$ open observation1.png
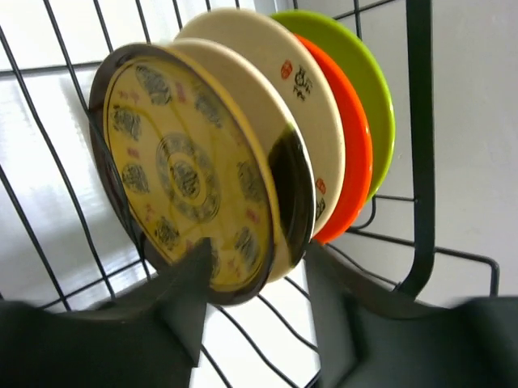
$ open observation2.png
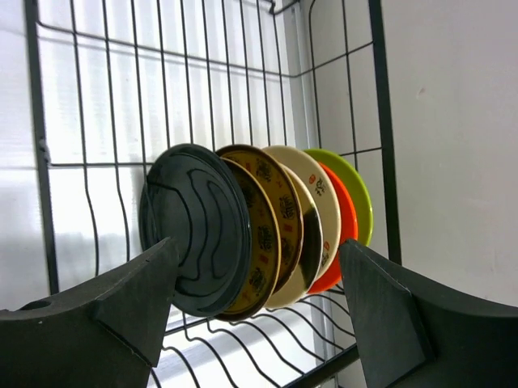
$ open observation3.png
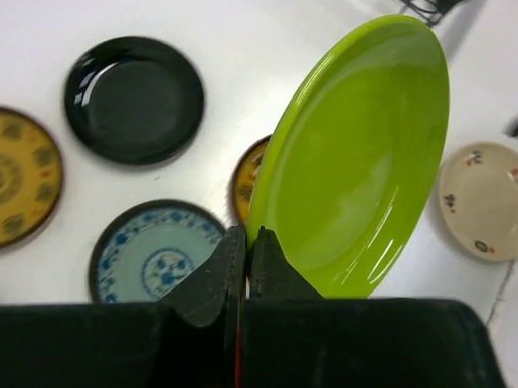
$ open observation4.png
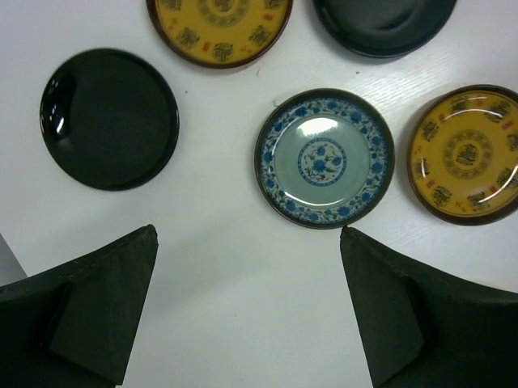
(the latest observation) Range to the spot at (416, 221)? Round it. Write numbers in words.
thirty-six centimetres

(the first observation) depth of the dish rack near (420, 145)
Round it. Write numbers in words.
twenty-one centimetres

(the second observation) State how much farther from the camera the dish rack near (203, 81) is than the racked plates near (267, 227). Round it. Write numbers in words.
ten centimetres

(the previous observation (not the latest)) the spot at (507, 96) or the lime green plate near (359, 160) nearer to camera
the lime green plate near (359, 160)

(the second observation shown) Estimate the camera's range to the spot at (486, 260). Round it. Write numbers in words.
thirty-five centimetres

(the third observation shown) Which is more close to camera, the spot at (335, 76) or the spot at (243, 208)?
the spot at (335, 76)

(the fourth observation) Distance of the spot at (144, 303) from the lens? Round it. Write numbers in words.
thirteen centimetres

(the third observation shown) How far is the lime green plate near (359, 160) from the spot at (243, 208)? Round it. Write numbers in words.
twenty-four centimetres

